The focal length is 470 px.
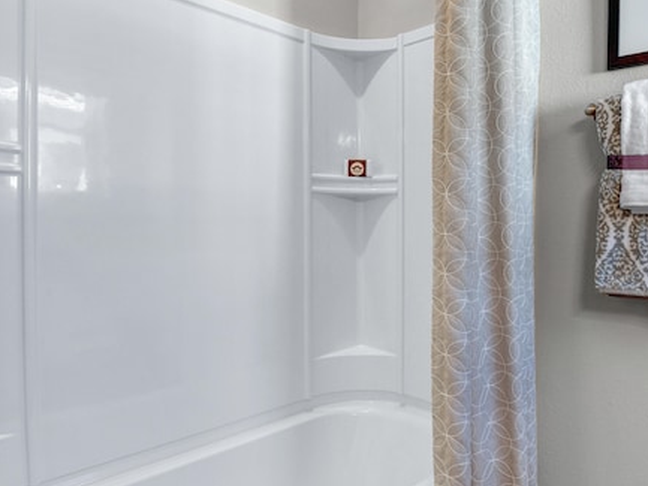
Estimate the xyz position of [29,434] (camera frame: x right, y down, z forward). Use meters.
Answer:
(-0.76, 0.50, 1.33)

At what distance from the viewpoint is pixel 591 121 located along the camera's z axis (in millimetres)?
1229

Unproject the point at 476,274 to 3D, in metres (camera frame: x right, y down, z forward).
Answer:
(0.38, 0.08, 1.14)

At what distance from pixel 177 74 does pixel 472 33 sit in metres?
0.95

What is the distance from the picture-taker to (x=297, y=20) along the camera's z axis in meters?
1.85

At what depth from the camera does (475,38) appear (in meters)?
1.09

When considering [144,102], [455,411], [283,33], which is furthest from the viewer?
[283,33]

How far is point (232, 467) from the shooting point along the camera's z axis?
5.42ft

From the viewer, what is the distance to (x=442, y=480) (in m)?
1.13

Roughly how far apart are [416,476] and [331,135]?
1.35m

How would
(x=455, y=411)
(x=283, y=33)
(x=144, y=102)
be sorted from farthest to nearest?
(x=283, y=33)
(x=144, y=102)
(x=455, y=411)

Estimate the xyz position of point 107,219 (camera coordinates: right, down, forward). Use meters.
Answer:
(-0.62, -0.07, 1.44)

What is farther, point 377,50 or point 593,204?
point 377,50

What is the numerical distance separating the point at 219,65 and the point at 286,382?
1.17 metres

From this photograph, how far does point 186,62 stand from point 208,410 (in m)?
1.15

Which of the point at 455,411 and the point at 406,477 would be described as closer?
the point at 455,411

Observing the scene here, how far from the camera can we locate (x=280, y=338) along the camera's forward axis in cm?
182

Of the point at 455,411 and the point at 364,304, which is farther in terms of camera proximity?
the point at 364,304

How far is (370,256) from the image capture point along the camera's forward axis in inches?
79.0

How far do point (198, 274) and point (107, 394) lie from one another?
426mm

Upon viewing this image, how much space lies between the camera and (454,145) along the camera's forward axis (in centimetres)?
108

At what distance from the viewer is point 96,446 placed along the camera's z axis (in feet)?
4.72

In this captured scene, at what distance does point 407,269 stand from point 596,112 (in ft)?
3.04
